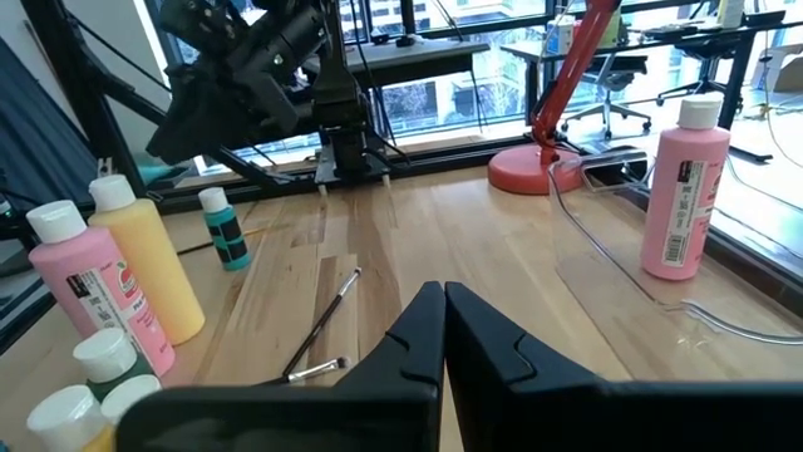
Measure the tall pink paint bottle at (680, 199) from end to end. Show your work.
True size: about 16.4 cm
Endpoints: (661, 276), (706, 96)
Size in pixels = sqrt((706 - 661)^2 + (276 - 96)^2) = 186 px
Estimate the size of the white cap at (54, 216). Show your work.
True size: about 2.9 cm
Endpoints: (47, 203), (66, 240)
Size in pixels = sqrt((66 - 47)^2 + (240 - 203)^2) = 42 px
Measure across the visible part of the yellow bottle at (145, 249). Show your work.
True size: about 16.3 cm
Endpoints: (97, 179), (200, 328)
Size in pixels = sqrt((200 - 97)^2 + (328 - 179)^2) = 181 px
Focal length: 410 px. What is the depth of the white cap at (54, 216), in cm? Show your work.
Distance from the camera = focal length * true size / size in pixels = 410 * 2.9 / 42 = 28.3 cm
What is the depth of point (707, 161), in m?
0.33
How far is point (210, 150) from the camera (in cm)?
36.4
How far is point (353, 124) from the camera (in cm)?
64.4
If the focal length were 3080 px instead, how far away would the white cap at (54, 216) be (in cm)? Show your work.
Distance from the camera = focal length * true size / size in pixels = 3080 * 2.9 / 42 = 212.7 cm
